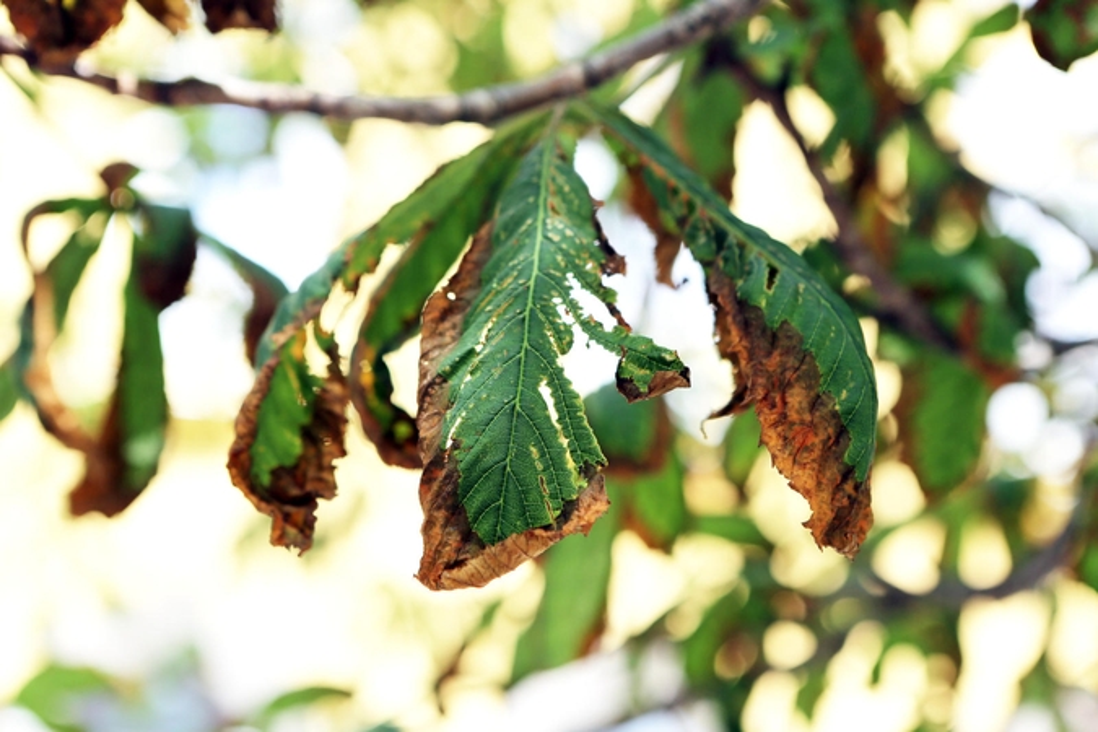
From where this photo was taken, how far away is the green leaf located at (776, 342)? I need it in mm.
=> 445 millimetres
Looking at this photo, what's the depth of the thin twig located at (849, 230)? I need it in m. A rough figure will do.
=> 0.74 metres
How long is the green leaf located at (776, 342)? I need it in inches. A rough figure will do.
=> 6 inches
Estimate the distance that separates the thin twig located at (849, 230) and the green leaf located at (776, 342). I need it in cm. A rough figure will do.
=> 31 centimetres
